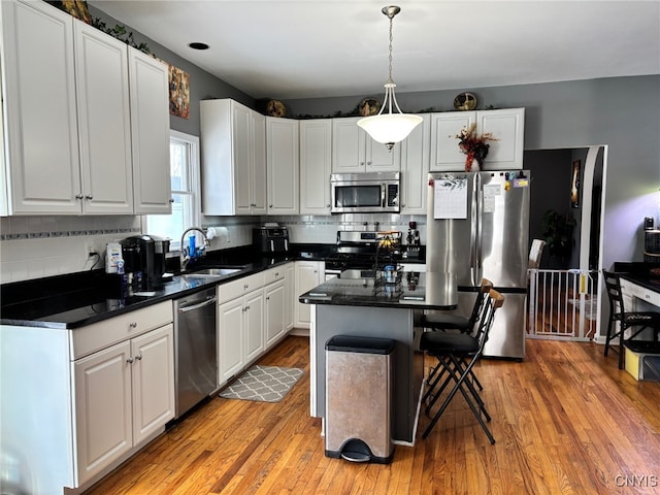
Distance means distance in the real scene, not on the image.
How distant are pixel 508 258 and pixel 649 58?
2112 millimetres

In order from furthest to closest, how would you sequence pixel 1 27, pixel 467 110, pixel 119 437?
1. pixel 467 110
2. pixel 119 437
3. pixel 1 27

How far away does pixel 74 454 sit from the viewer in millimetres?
2102

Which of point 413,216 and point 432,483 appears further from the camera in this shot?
point 413,216

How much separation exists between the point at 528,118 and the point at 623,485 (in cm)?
364

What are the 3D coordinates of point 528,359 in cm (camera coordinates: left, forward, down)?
(-189, 438, 107)

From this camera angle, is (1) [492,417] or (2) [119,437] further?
(1) [492,417]

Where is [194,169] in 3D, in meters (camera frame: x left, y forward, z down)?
(1.26, 4.26, -0.72)

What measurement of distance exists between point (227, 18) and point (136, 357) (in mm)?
2302

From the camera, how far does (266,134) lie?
16.4 ft

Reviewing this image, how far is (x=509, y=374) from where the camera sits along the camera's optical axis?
398 centimetres

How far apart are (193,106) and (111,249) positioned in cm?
180

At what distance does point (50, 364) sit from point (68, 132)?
45.6 inches

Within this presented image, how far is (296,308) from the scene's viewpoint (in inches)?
197

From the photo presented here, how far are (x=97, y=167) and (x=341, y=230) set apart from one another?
324 centimetres

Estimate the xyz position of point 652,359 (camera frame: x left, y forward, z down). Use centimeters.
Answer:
(-263, 375, 91)

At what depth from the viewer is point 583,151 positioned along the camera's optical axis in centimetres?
764

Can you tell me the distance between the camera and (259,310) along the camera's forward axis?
13.5ft

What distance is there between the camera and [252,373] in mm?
3959

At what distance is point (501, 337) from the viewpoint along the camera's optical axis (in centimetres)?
435

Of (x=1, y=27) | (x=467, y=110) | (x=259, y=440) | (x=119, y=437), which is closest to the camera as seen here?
(x=1, y=27)

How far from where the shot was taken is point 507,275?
4316 millimetres

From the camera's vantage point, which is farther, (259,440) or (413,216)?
(413,216)
